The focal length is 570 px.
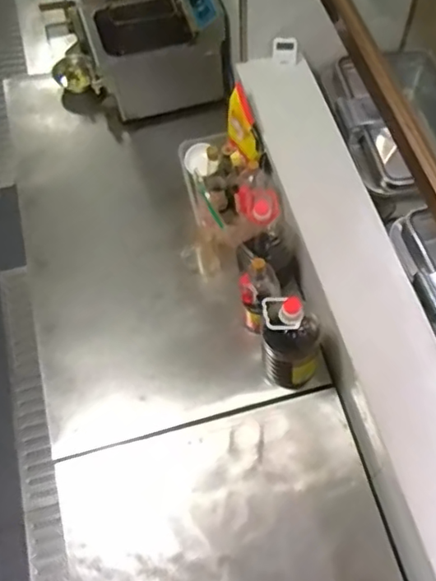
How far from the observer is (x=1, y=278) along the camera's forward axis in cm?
279.6

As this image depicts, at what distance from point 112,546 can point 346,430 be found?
69.4 cm

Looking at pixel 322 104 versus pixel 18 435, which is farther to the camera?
pixel 18 435

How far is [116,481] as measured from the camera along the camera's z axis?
1566 millimetres

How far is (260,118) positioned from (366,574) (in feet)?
4.570

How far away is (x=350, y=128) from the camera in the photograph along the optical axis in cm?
181.7

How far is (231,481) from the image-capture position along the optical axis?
1490mm

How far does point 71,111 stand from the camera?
2222 mm

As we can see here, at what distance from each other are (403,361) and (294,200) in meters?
0.614

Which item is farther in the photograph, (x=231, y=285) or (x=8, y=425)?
(x=8, y=425)

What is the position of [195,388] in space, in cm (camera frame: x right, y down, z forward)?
(-6.4, 29.3, 168.6)

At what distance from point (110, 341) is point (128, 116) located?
0.917 meters

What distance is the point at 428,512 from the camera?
1.275 metres

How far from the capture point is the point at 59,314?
187.4 cm

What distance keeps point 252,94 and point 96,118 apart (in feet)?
2.144

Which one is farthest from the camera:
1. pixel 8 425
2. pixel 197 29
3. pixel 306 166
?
pixel 8 425

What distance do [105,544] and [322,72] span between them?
5.474ft

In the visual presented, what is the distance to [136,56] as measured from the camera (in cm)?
207.5

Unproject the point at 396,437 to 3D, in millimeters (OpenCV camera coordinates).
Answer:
(463, 382, 1411)

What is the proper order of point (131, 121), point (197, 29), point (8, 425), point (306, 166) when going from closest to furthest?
point (306, 166) < point (197, 29) < point (131, 121) < point (8, 425)

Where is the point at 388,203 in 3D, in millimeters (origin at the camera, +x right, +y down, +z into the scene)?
(551, -278, 1809)

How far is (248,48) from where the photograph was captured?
6.361 feet

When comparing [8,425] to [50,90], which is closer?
[50,90]
